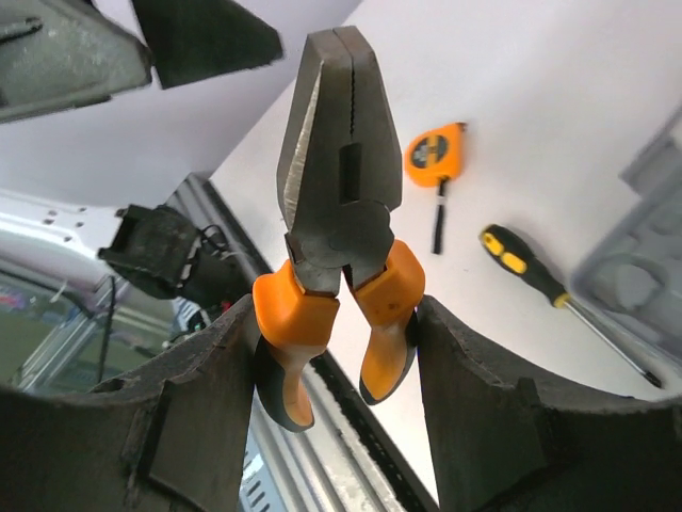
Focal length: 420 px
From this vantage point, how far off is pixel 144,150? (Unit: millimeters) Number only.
688
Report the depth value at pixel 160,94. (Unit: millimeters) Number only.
652
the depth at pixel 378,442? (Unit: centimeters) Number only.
33.5
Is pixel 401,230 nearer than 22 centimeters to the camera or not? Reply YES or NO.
NO.
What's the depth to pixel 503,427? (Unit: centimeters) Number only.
6.8
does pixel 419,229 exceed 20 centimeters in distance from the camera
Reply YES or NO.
YES.
